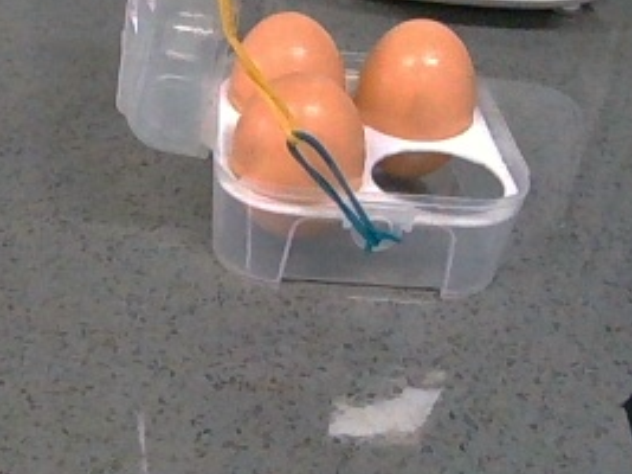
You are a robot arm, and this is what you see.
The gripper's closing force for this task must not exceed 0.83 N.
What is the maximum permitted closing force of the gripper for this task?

0.83 N

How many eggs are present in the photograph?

There are three eggs in the photograph.

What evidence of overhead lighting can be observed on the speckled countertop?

A bright white reflection is visible on the surface of the countertop.

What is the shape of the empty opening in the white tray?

The empty opening is round, appearing as an oval from this angle.

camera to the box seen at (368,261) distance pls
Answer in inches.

approx. 12.0 inches

